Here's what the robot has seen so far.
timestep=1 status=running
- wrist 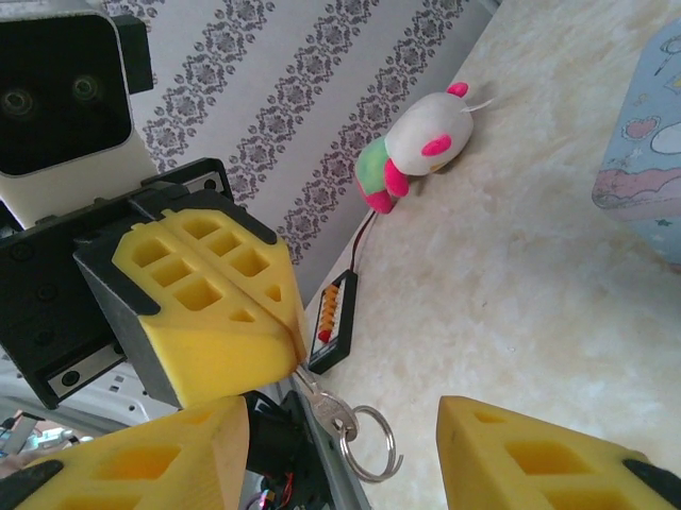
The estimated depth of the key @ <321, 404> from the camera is 12 centimetres.
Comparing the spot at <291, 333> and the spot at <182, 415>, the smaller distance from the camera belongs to the spot at <182, 415>.
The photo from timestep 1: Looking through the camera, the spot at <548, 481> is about 6 centimetres away.
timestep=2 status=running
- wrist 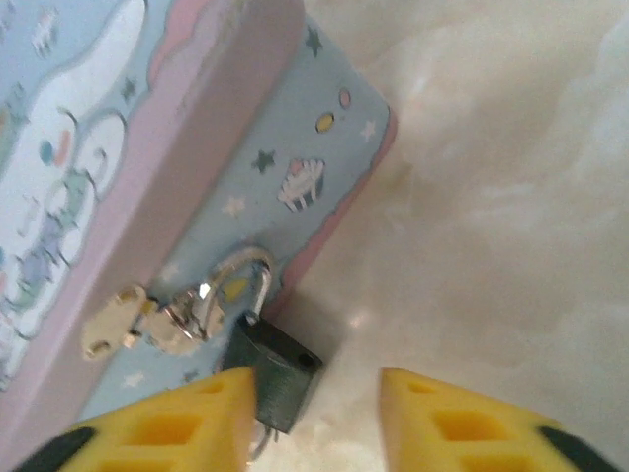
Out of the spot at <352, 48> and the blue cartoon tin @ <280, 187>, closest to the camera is the blue cartoon tin @ <280, 187>.
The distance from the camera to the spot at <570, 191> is 10 centimetres.
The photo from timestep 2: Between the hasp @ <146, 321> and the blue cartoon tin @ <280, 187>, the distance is 5 centimetres.
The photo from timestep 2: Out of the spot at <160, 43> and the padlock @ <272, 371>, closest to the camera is the spot at <160, 43>.
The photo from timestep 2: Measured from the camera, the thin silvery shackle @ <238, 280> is 11 centimetres away.
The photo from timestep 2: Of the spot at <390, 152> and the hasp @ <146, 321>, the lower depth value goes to the hasp @ <146, 321>.
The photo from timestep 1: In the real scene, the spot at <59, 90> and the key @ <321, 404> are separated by 12 centimetres, point to point.
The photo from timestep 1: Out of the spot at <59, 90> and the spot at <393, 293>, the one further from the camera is the spot at <393, 293>.
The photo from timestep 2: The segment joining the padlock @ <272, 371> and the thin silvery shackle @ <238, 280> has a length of 3 centimetres.
